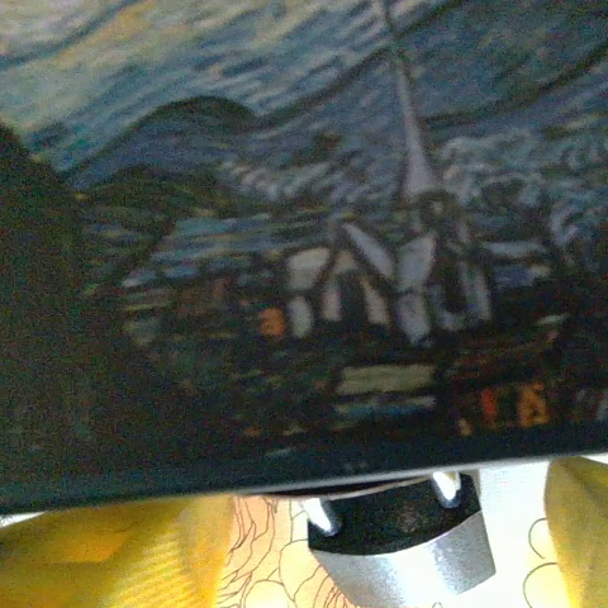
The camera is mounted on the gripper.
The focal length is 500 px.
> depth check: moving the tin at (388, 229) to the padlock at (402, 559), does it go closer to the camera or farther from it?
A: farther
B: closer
A
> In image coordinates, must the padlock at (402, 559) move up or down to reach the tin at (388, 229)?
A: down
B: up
B
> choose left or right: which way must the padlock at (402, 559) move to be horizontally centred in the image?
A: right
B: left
B
